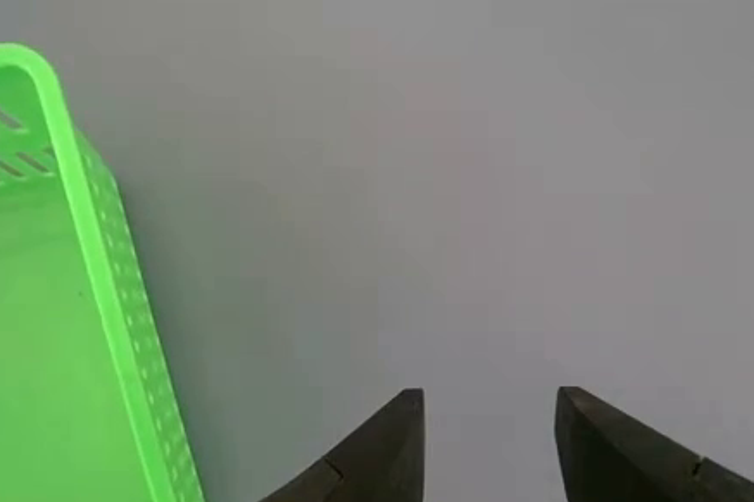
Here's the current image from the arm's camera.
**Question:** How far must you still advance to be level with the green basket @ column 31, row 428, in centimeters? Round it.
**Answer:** approximately 4cm

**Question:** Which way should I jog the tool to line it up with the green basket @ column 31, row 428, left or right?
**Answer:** left

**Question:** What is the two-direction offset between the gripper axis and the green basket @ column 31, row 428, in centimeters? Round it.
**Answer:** left: 13cm, then down: 3cm

